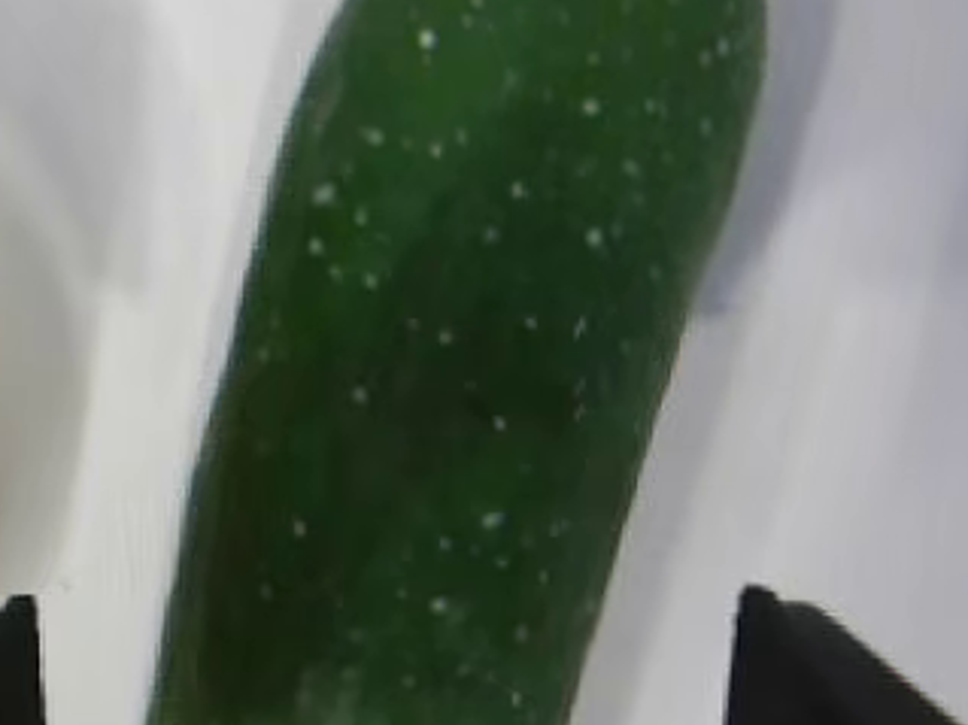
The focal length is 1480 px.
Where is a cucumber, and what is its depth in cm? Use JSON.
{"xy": [502, 183], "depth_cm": 12.8}
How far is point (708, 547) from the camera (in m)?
0.177
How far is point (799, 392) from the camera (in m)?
0.173
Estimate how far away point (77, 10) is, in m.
0.168
